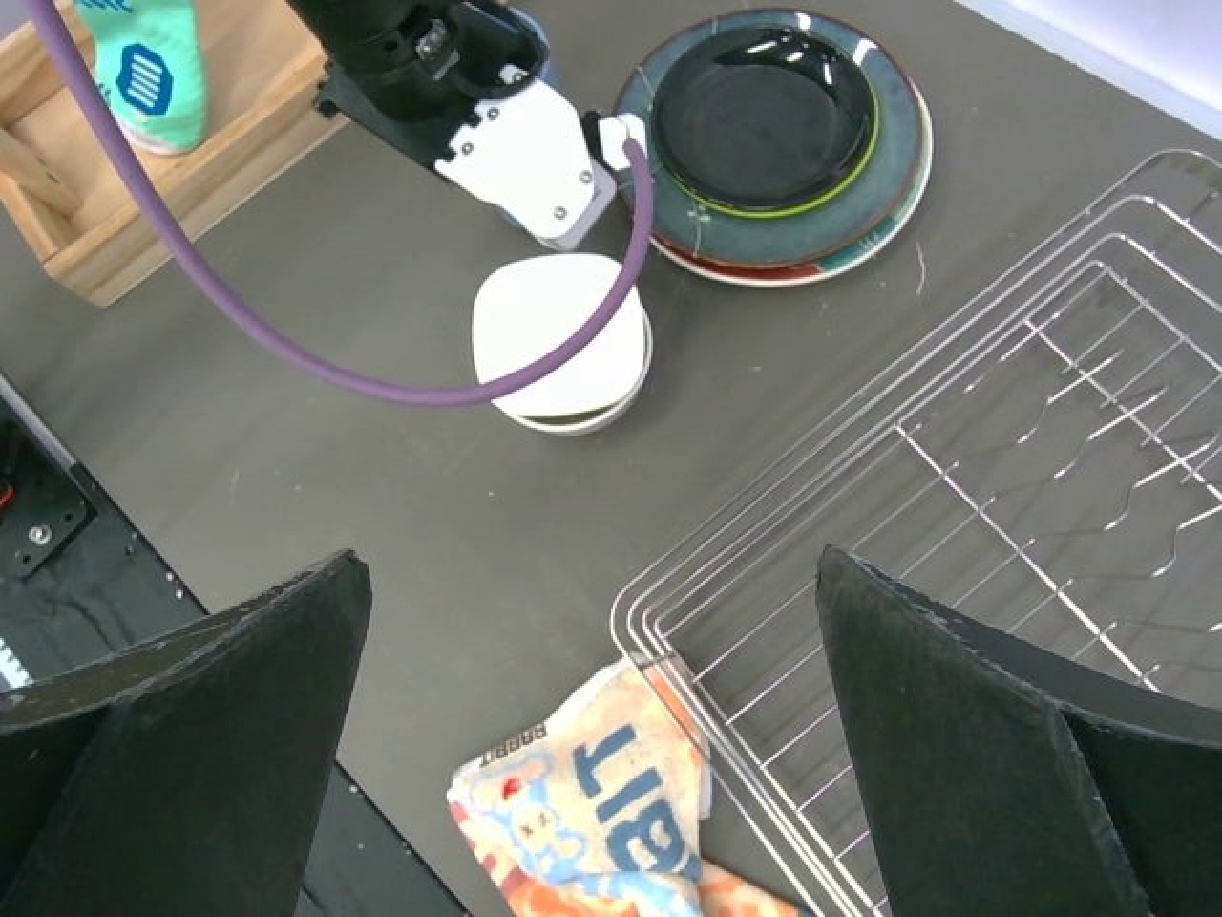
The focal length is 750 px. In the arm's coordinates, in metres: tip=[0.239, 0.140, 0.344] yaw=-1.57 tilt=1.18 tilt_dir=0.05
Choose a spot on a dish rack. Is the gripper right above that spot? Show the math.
Dish rack: pixel (1024, 469)
Spot straight below the gripper: (655, 655)
Offset right in the picture ≈ 0.230 m
Offset up in the picture ≈ 0.113 m
Picture right, in the arm's axes = (cos(yaw), sin(yaw)) = (cos(-1.57), sin(-1.57)) = (0.001, -1.000)
Picture up, in the arm's axes = (-sin(yaw), cos(yaw)) = (1.000, 0.001)
Move = offset right * picture right + offset up * picture up = 0.230 * (0.001, -1.000) + 0.113 * (1.000, 0.001) = (0.113, -0.230) m
Goal = tip + move = (0.239, 0.140) + (0.113, -0.230) = (0.352, -0.090) m
Distance to move = sqrt(0.113^2 + (-0.230)^2) = 0.256 m
Lined up (within 0.02 m)? 0.256 >= 0.02, so no
